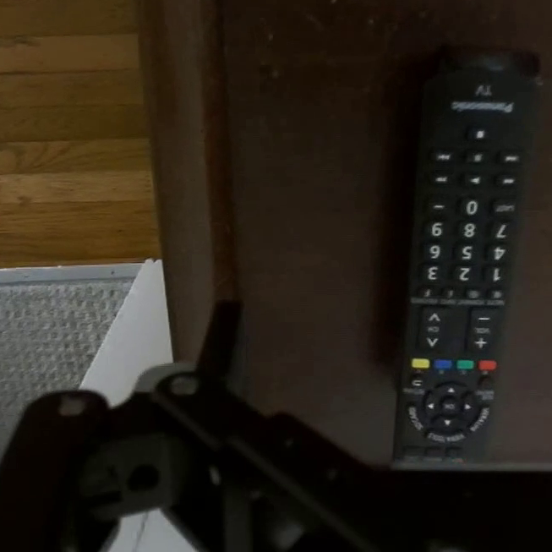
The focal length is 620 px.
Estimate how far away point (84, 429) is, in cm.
10.1
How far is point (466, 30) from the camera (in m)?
0.29
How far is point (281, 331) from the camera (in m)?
0.35
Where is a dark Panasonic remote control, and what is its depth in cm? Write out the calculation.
Location: (479, 96)
Edges: (411, 255), (510, 265)
Size in the image = sqrt((510 - 411)**2 + (265 - 255)**2) = 100 px
Real size ~ 4.6 cm
Distance from the camera = focal length * real size / size in the image = 620 * 4.6 / 100 = 28.5 cm
